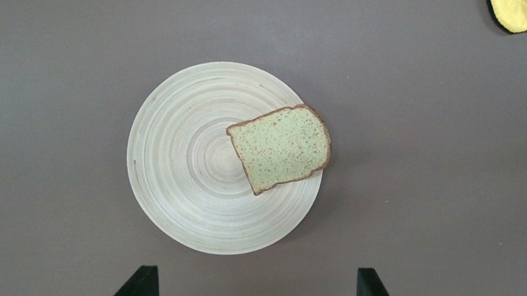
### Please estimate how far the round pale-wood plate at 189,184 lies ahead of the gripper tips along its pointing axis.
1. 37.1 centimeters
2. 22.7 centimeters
1

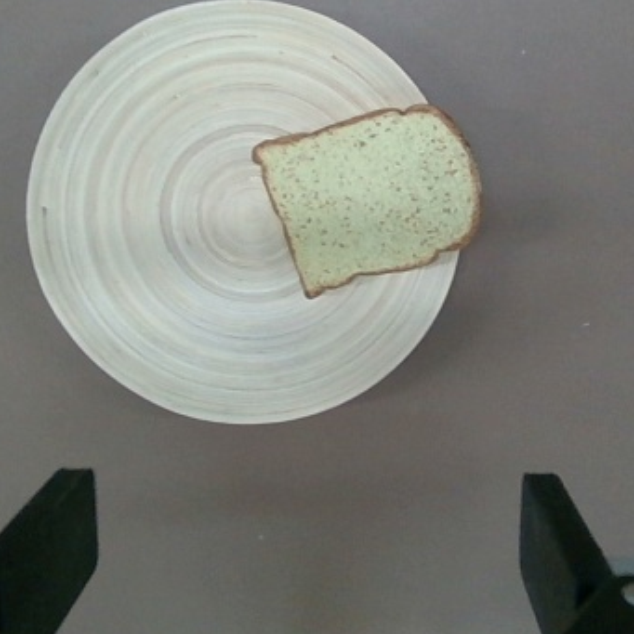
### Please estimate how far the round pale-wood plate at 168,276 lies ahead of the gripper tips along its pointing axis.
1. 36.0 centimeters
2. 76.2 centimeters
1

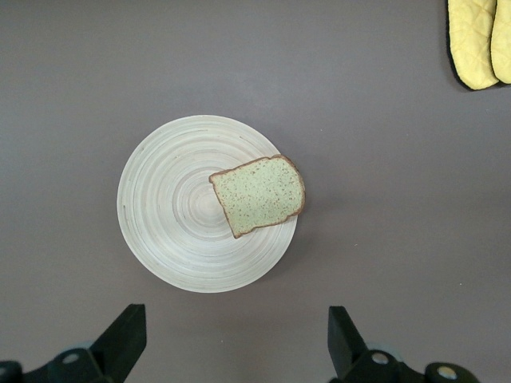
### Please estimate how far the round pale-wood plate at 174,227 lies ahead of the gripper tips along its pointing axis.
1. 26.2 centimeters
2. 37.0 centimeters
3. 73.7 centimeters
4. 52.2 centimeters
2

